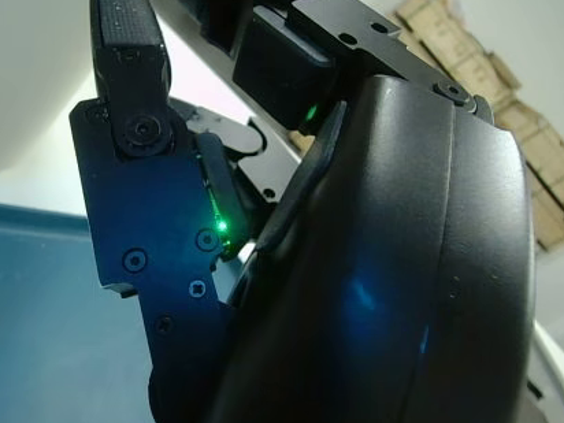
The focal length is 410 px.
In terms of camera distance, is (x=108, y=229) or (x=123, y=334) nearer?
(x=108, y=229)

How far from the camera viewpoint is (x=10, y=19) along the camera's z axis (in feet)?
0.510

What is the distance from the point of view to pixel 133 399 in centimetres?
21.3

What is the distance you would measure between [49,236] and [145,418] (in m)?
0.109

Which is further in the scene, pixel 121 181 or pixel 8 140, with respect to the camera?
pixel 8 140

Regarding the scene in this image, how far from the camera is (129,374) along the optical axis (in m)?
0.219

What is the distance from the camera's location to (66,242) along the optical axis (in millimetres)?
227

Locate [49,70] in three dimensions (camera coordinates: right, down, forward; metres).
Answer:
(-0.108, -0.065, 0.176)

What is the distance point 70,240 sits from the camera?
0.230m

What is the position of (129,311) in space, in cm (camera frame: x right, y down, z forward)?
(-8.9, 5.8, 23.9)

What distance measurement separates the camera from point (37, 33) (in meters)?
0.162

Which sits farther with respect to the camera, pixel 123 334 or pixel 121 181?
pixel 123 334

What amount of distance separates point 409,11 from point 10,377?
11.563 feet

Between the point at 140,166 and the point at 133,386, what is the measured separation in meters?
0.180

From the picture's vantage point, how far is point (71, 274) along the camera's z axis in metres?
0.221

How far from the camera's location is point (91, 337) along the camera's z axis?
8.34 inches

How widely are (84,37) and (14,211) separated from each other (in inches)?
3.97

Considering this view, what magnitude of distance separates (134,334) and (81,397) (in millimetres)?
46

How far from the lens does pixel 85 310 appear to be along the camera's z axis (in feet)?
0.712

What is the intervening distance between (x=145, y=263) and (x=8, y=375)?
14.9 cm

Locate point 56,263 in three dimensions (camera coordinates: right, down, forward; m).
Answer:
(-0.123, 0.029, 0.217)
